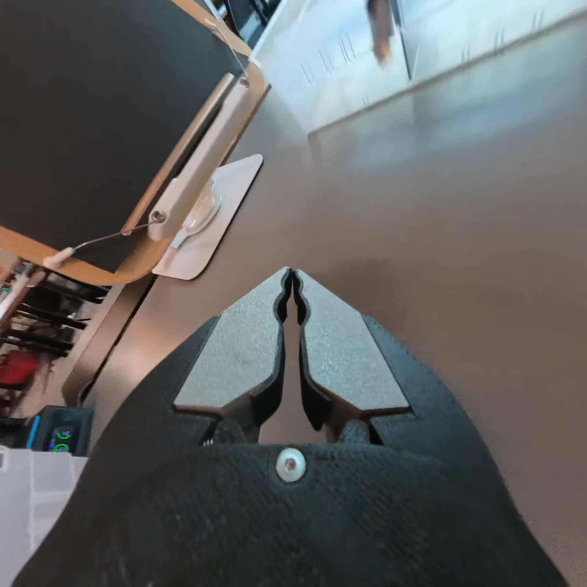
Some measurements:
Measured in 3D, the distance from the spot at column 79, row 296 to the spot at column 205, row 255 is 165.3 centimetres.
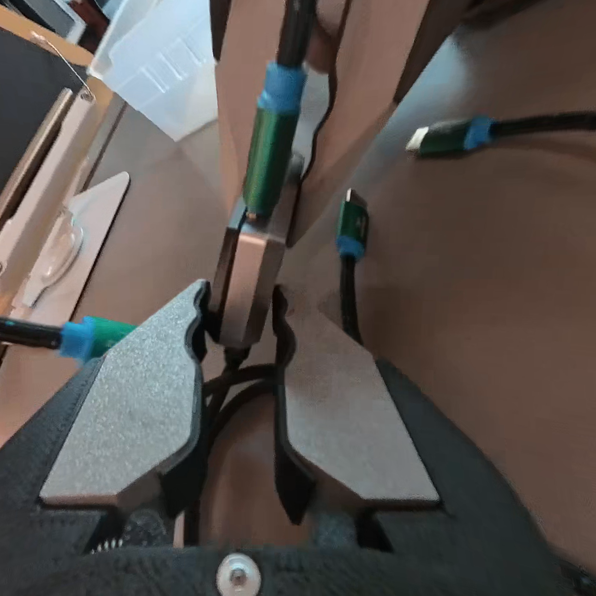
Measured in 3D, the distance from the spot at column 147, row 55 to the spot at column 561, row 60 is 29.2 centimetres.
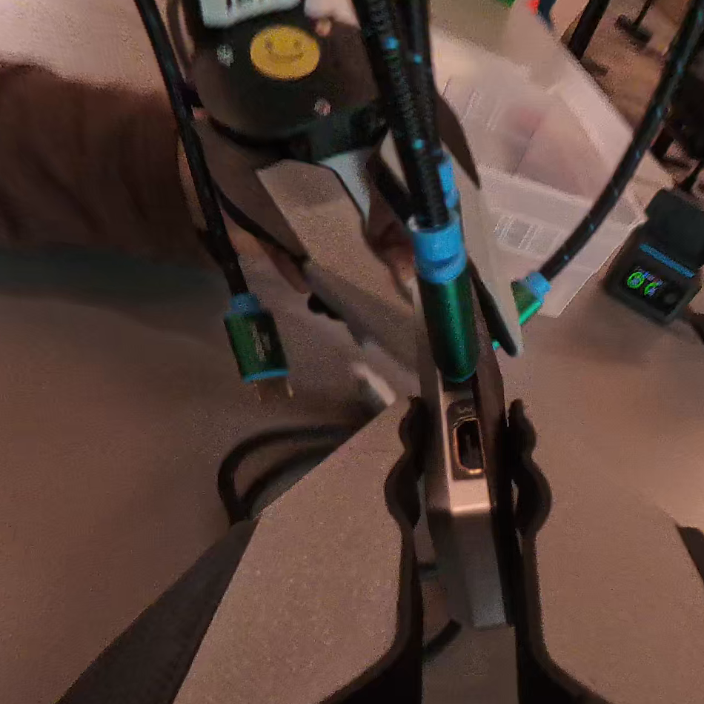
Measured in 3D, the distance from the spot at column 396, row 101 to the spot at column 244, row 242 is 25.9 centimetres.
